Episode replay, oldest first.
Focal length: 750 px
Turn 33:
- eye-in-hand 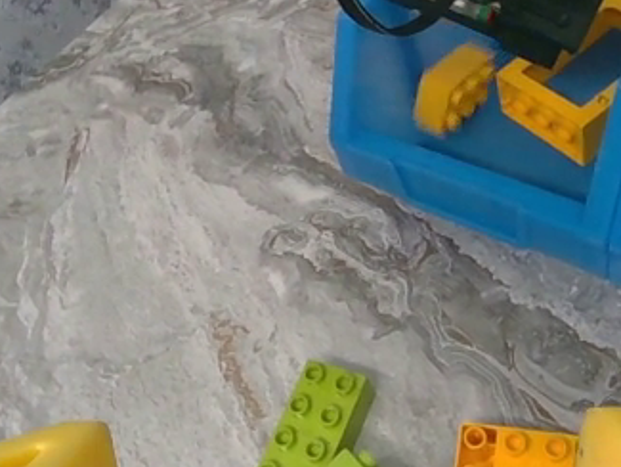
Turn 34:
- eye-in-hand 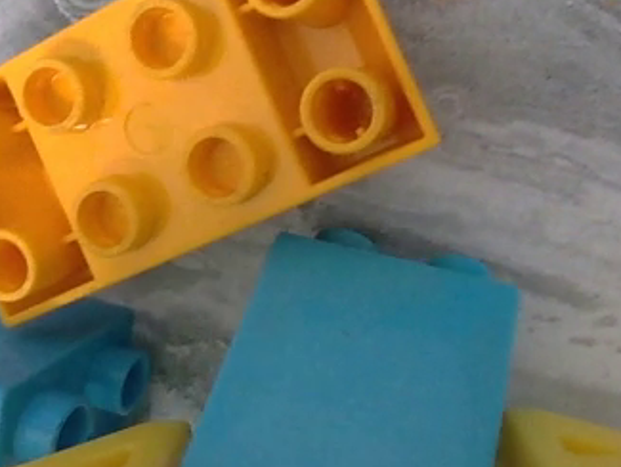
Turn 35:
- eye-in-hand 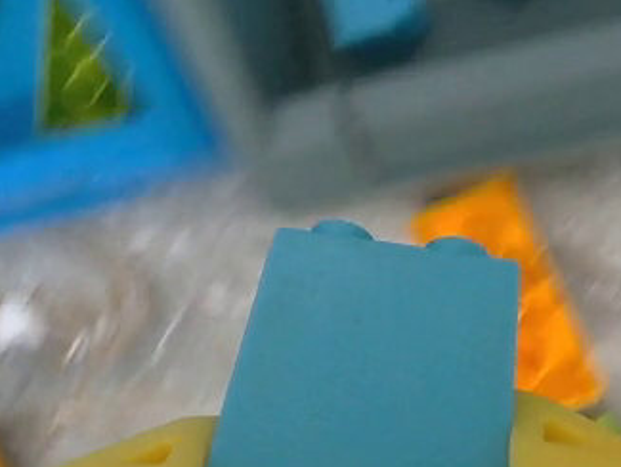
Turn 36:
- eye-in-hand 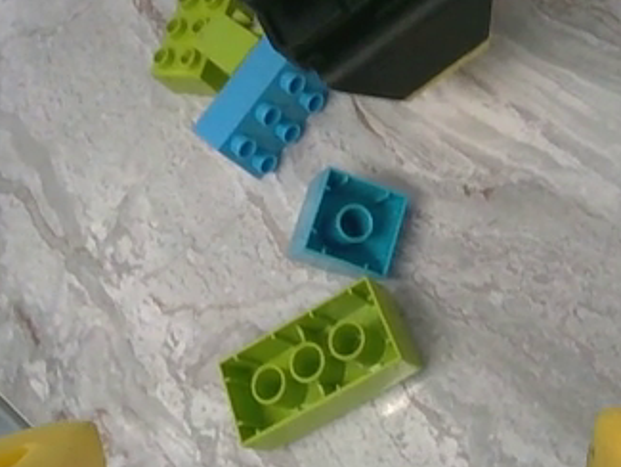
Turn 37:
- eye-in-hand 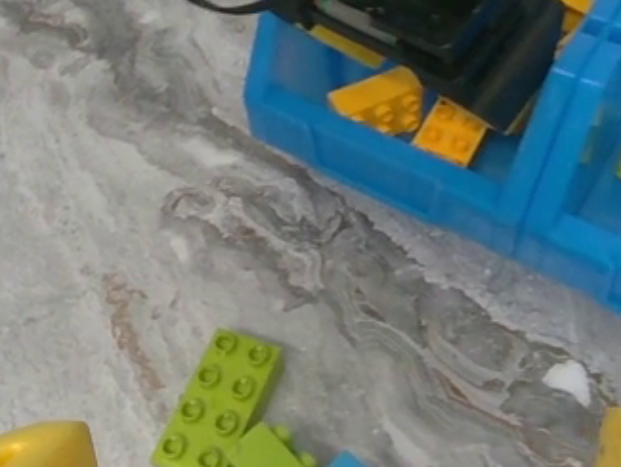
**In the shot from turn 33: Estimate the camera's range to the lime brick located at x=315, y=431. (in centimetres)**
34.2

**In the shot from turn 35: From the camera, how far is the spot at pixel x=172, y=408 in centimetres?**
25.4

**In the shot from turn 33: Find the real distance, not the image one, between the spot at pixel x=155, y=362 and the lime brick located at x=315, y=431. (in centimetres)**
11.4

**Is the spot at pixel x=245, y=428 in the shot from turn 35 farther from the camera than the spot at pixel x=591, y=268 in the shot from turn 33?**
No.

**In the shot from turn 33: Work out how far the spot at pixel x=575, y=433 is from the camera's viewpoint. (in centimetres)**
32.6

